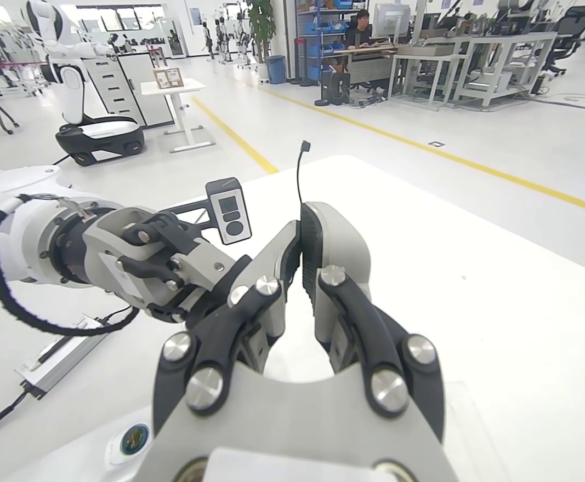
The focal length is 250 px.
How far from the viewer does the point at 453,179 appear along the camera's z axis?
74.12 inches

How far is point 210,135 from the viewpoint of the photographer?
2.98 metres

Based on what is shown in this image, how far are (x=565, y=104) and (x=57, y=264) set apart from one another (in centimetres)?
486.2

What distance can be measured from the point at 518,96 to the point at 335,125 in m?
2.84

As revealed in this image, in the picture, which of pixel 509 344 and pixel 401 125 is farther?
pixel 401 125

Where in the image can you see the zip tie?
[298,187]

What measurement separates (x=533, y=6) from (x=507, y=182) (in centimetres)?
267.2

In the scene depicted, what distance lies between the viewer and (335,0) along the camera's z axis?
370.9 cm

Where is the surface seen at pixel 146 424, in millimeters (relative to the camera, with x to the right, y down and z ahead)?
(-307, 381, 571)

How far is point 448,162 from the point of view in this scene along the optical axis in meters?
2.08

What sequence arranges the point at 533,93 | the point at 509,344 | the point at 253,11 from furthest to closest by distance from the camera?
the point at 253,11
the point at 533,93
the point at 509,344

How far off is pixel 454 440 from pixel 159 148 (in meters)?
3.28

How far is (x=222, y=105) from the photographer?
13.272 feet

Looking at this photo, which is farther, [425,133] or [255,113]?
[255,113]

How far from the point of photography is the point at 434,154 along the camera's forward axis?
222.4 centimetres

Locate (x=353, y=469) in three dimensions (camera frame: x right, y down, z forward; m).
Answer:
(0.012, 0.042, 0.050)

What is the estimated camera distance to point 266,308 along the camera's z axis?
82mm

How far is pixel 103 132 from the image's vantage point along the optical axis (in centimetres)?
235.1
